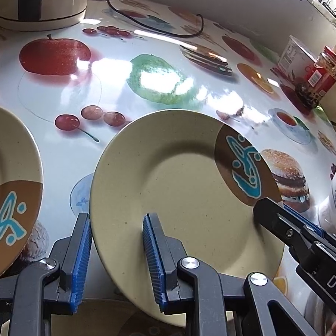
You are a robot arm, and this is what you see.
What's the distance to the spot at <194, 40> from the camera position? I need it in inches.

14.0 in.

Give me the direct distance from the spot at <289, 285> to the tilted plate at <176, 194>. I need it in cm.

16.1 cm.

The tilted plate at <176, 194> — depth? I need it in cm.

14.6 cm.

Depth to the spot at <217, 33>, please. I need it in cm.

42.3 cm.

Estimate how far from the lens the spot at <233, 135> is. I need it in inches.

6.9 in.

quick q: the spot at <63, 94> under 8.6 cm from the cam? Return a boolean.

False

